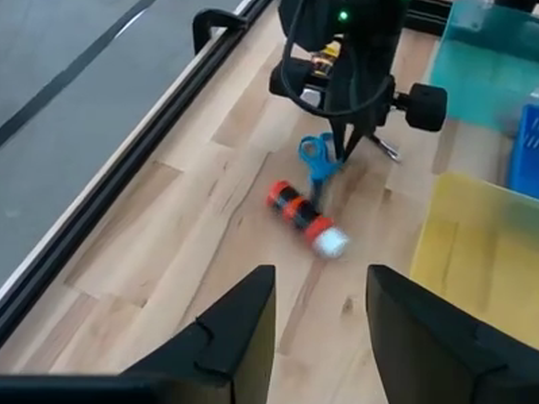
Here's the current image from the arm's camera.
Input: With a tolerance of 2 inches, is the gripper pointed at the blue scissors at (318, 158)?
Output: no
Input: With a tolerance of 2 inches, is the gripper pointed at the red paint bottle at (301, 212)?
Output: no
Input: Depth estimate for the blue scissors at (318, 158), please. Measure in inches. No need to be exact. Reply in plain English.
Output: The camera depth at the blue scissors at (318, 158) is 19 inches.
Input: Find the depth of the red paint bottle at (301, 212). Measure in inches. No need to be exact. Reply in plain English.
Output: The range from the camera to the red paint bottle at (301, 212) is 18 inches.
